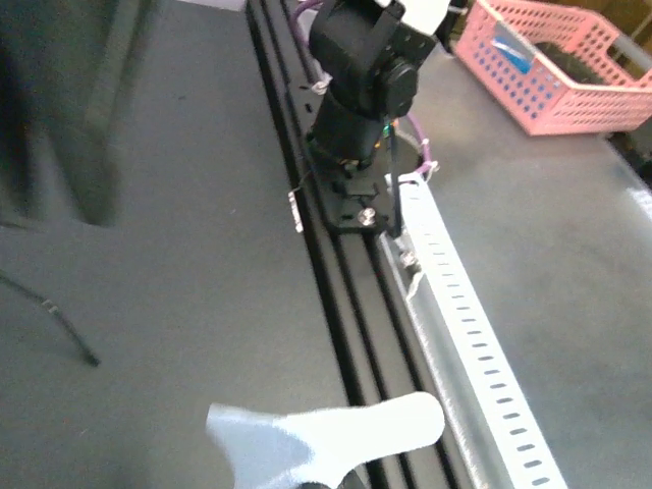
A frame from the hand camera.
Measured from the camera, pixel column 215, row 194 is 36.0 cm away.
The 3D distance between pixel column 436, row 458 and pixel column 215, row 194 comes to 25.2 cm.
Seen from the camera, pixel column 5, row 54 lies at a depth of 8.3 cm.
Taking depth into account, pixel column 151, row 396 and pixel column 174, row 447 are 3.2 cm apart.
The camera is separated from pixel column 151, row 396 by 25.3 cm.
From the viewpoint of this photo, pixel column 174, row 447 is 24.1 cm away.
